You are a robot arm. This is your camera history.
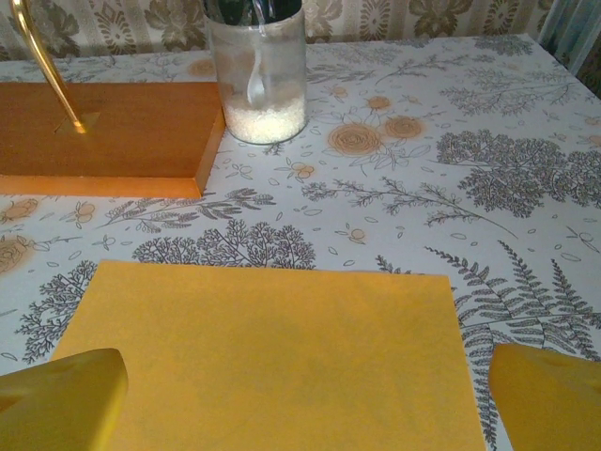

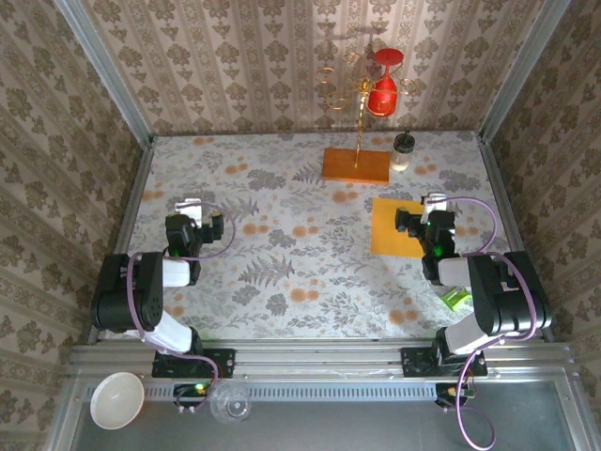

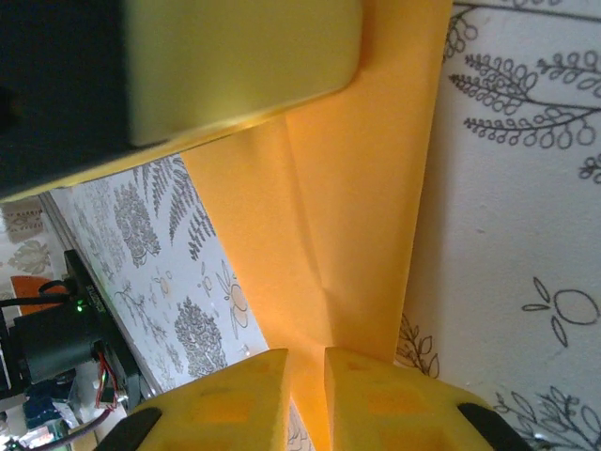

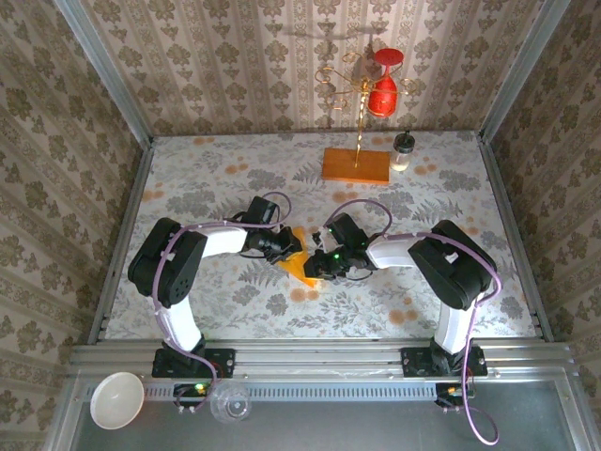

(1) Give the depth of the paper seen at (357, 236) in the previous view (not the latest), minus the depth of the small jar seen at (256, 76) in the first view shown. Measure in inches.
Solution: -6
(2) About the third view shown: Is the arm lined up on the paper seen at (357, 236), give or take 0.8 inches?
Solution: Nope.
